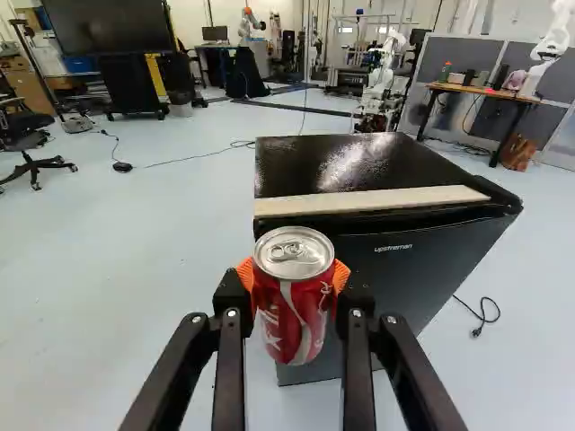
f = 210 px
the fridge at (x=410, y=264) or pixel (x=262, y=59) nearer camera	The fridge at (x=410, y=264).
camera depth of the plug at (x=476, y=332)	39.1 inches.
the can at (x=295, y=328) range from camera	6.0 inches.
